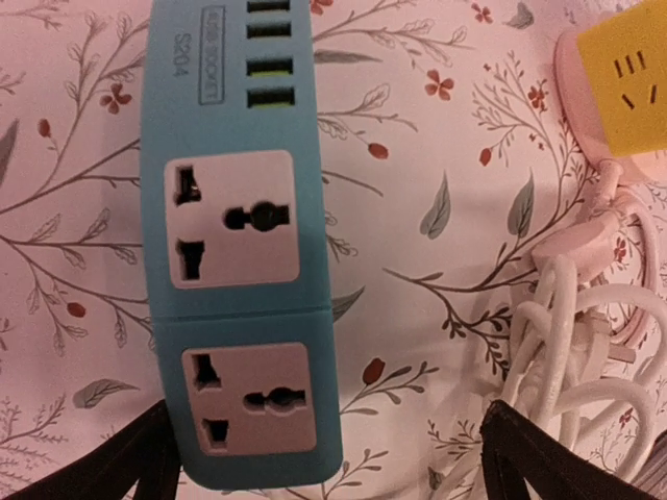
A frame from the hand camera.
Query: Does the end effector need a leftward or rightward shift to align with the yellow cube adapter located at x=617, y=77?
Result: Right.
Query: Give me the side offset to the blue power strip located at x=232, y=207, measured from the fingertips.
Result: 0.025 m to the left.
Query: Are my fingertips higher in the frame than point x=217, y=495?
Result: Yep.
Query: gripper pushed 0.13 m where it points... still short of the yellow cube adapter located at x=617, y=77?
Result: Nope.
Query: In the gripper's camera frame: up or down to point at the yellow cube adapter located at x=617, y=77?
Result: Up.
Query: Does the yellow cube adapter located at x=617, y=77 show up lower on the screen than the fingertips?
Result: Nope.
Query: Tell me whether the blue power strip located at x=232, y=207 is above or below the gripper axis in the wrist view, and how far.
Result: 0.059 m up.
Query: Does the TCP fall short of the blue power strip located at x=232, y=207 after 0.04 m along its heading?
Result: Nope.
